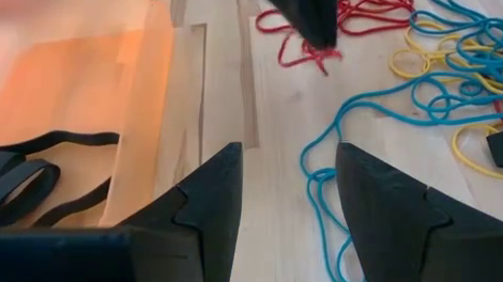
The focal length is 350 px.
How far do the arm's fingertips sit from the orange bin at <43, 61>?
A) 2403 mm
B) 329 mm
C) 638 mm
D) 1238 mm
B) 329 mm
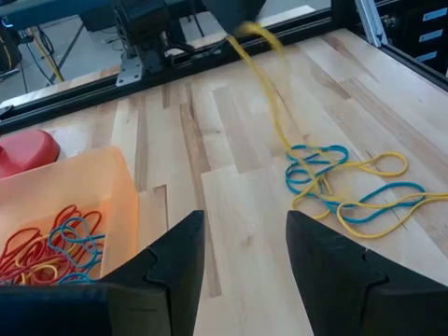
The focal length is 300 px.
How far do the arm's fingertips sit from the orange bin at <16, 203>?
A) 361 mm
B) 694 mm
A) 361 mm
